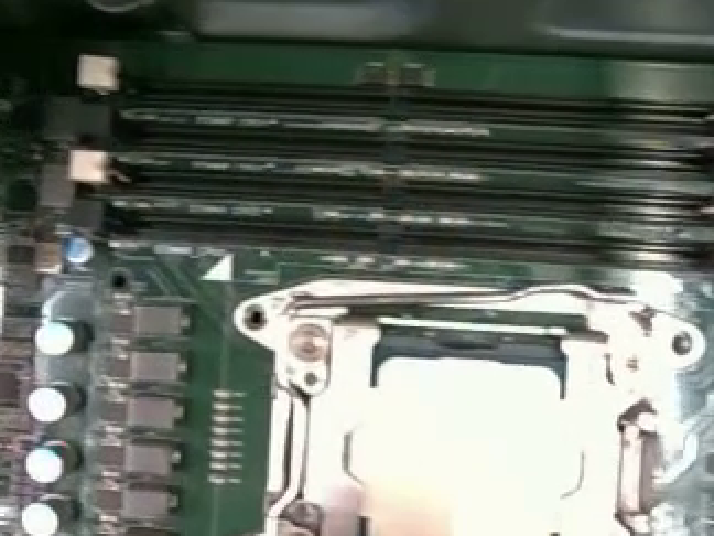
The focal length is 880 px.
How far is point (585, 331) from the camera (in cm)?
18.9
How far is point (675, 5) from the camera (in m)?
0.170
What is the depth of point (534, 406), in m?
0.186
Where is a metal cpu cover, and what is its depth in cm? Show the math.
Location: (459, 426)
Opposite edges: (270, 441), (659, 465)
Size in the image = sqrt((659 - 270)^2 + (465 - 441)^2) = 390 px
True size: about 8.4 cm
Distance from the camera = focal length * true size / size in the image = 880 * 8.4 / 390 = 19.0 cm
